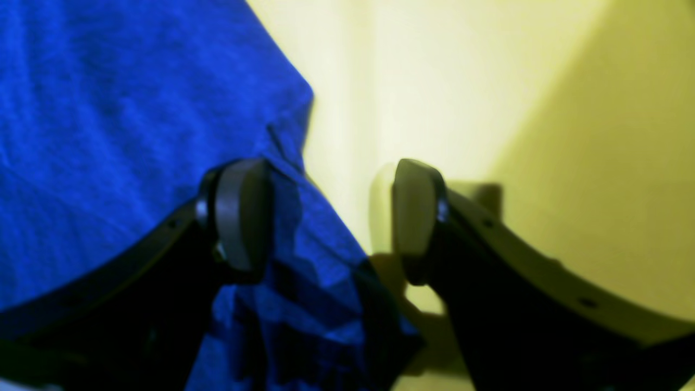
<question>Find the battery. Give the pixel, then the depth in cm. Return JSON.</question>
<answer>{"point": null, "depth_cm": null}</answer>
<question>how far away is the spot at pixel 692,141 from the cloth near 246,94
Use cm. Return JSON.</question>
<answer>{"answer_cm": 15.9}</answer>
